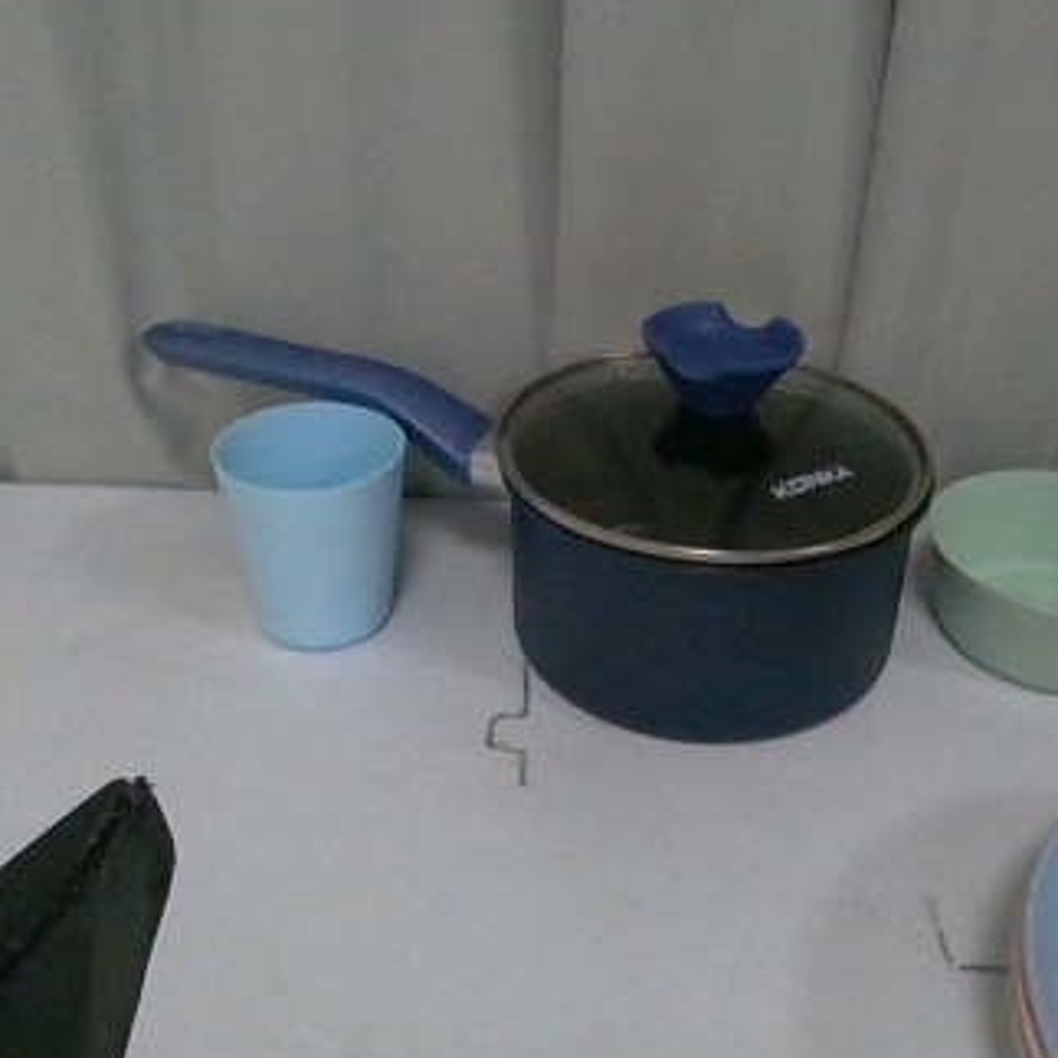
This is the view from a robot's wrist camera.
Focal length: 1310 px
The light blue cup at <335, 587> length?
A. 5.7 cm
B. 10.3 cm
B
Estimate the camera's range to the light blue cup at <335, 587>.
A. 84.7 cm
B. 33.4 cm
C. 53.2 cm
C
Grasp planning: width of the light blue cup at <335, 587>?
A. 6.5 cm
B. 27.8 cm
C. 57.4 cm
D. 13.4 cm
A
